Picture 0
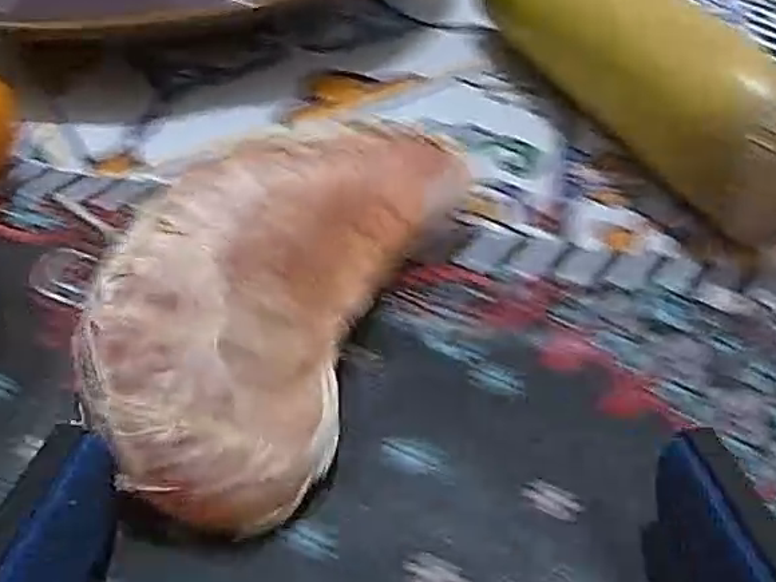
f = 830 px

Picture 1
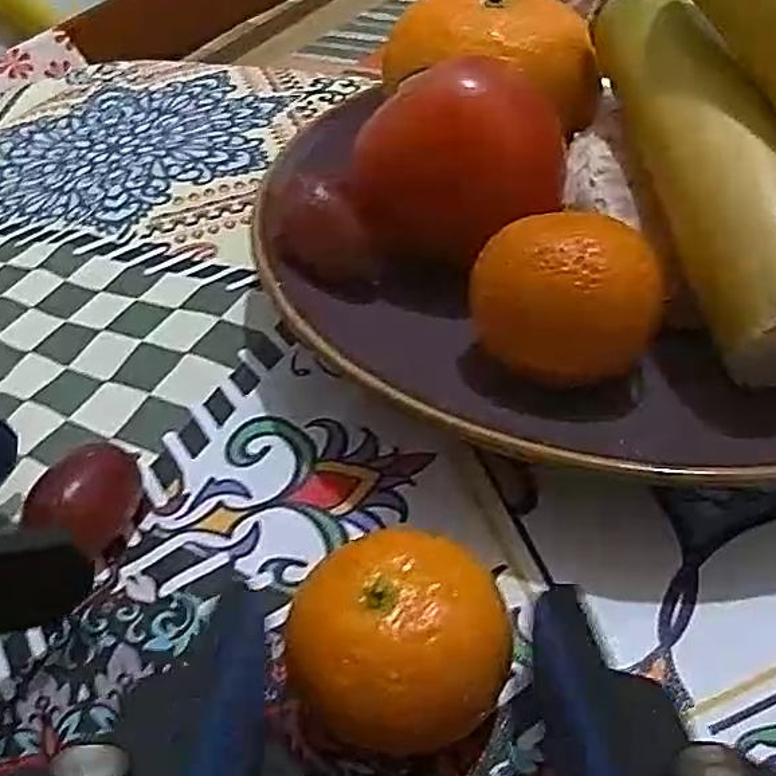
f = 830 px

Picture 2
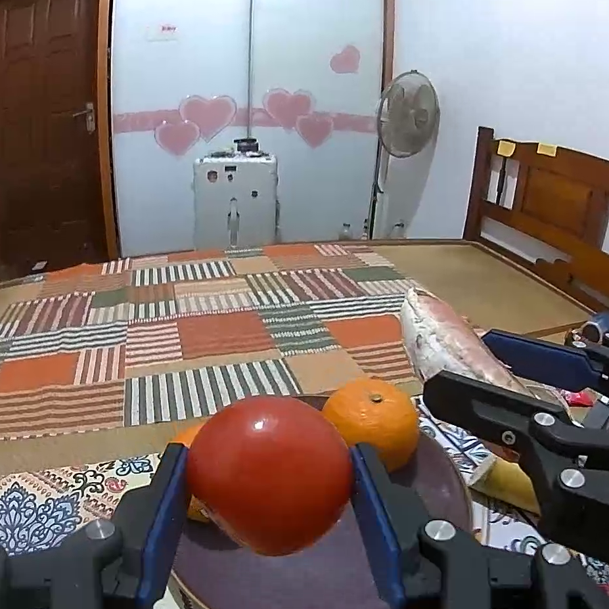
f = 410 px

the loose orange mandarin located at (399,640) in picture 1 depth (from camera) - 10.7 centimetres
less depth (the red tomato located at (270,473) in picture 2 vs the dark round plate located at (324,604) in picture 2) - the red tomato
